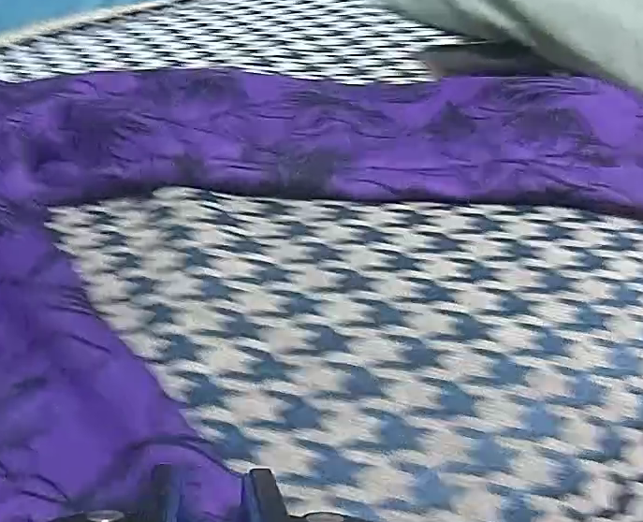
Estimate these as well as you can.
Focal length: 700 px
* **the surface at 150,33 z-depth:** 21.8 inches
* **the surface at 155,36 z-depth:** 21.4 inches
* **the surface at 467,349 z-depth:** 10.3 inches
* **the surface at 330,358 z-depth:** 10.1 inches
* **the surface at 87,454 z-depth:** 8.5 inches
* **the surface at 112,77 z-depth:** 17.5 inches
